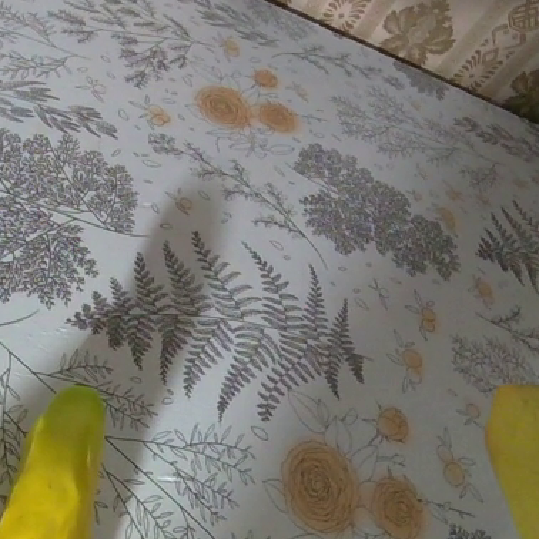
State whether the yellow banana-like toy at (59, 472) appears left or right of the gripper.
Left.
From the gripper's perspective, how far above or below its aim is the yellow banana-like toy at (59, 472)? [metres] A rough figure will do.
0.07 m down.
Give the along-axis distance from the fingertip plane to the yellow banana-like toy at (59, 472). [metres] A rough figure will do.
0.05 m.
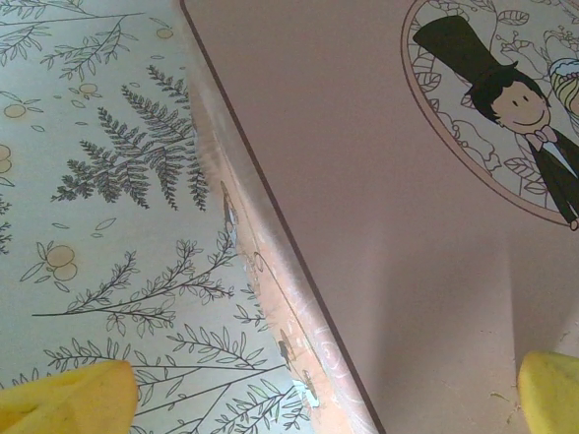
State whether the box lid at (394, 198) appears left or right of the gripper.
Right.
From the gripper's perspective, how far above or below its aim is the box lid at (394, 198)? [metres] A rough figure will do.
0.03 m up.
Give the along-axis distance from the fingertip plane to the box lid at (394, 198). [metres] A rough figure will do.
0.03 m.
